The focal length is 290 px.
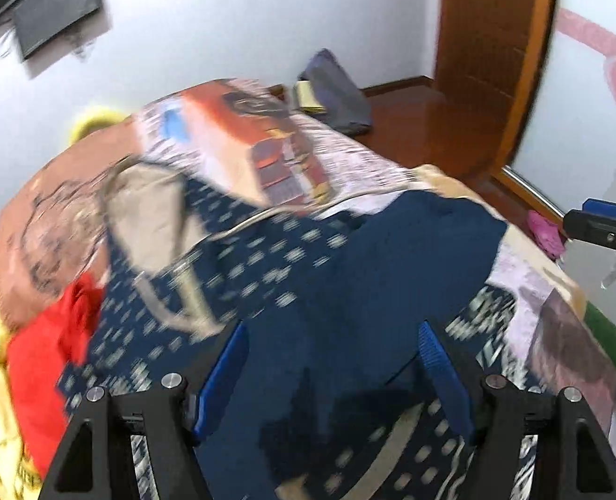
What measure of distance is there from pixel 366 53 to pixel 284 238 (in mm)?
1652

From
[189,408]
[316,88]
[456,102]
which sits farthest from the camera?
[456,102]

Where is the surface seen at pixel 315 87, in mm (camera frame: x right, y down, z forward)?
(24, -784, 1228)

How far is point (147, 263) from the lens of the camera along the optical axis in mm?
272

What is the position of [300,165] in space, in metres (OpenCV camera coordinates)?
(-0.012, -0.131, 0.434)

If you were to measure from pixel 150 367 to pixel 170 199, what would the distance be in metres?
0.183

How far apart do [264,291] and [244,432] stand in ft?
0.396

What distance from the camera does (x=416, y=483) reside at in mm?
134

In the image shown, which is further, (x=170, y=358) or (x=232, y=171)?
(x=232, y=171)

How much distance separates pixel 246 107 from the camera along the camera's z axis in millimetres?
539

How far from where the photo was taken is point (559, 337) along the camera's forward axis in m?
0.182

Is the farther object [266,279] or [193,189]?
[193,189]

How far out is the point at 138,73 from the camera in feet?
2.883

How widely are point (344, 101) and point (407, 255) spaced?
4.083 ft

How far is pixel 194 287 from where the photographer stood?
242 mm

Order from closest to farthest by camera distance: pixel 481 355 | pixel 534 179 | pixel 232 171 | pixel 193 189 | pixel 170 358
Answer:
pixel 481 355 → pixel 170 358 → pixel 193 189 → pixel 232 171 → pixel 534 179

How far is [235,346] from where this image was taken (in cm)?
9.9

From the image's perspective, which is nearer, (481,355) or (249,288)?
(481,355)

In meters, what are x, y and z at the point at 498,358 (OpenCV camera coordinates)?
(0.147, 0.085, 0.177)

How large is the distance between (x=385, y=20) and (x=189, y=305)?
183.3 centimetres

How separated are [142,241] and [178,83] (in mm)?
1100

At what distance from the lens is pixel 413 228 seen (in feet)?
0.839

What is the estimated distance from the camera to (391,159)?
3.956ft
